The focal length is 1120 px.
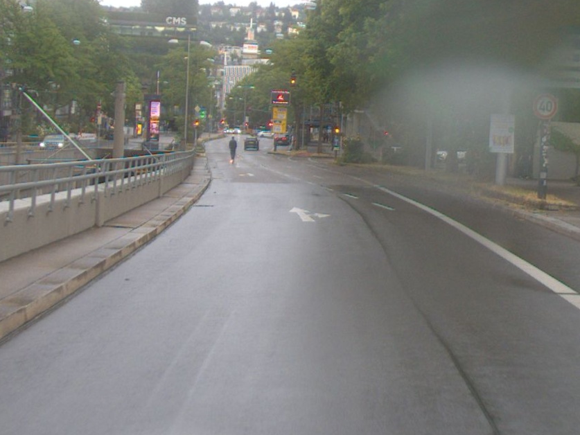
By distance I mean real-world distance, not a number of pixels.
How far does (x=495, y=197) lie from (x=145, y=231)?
15.4m

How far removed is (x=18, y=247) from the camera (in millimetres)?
12922

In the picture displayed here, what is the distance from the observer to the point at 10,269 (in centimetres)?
1184

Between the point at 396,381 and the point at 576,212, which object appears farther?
the point at 576,212

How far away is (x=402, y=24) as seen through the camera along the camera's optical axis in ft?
109

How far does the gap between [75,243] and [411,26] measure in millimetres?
24054

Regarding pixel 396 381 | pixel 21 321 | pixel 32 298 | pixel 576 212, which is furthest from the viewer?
pixel 576 212

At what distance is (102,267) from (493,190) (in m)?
21.3

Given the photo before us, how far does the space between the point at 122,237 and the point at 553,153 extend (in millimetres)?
53384

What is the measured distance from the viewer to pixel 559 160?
66.4 meters

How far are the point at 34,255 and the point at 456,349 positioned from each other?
6.37m

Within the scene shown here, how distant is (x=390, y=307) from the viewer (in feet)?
35.1

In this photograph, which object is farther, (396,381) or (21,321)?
(21,321)

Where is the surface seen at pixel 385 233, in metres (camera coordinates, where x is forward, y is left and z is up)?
(19.41, -1.66, -0.25)

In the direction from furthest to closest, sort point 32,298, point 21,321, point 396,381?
point 32,298
point 21,321
point 396,381

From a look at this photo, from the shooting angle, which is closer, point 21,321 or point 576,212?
point 21,321

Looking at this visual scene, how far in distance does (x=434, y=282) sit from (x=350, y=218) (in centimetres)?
1050

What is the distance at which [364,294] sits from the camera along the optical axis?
1131cm

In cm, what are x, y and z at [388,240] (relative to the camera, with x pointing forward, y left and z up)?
(1787, -157, -35)

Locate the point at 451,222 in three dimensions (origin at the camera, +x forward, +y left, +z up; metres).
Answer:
(22.83, -3.32, -0.09)

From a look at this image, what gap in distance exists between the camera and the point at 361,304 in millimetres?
10844

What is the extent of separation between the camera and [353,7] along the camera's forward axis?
3958 cm

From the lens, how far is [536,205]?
26424 millimetres
